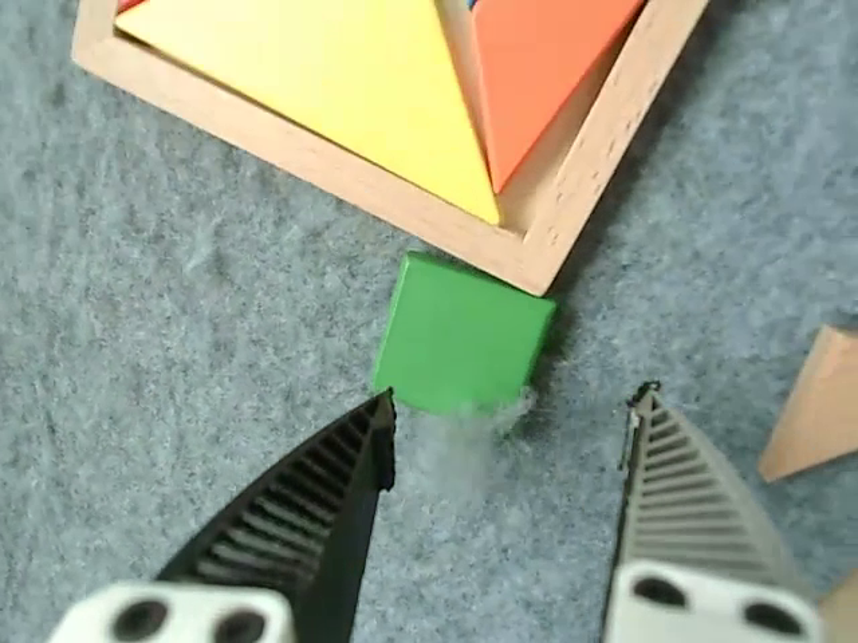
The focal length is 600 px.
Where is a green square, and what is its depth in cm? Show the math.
Location: (463, 336)
Edges: (388, 322), (535, 363)
Size in pixels = sqrt((535 - 388)^2 + (363 - 322)^2) = 153 px
Actual size: about 3.4 cm
Distance from the camera = focal length * actual size / size in pixels = 600 * 3.4 / 153 = 13.3 cm
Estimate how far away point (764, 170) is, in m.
0.118
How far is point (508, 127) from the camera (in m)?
0.117
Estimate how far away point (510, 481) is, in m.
0.152
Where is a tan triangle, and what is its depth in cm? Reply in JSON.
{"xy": [818, 409], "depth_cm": 12.0}
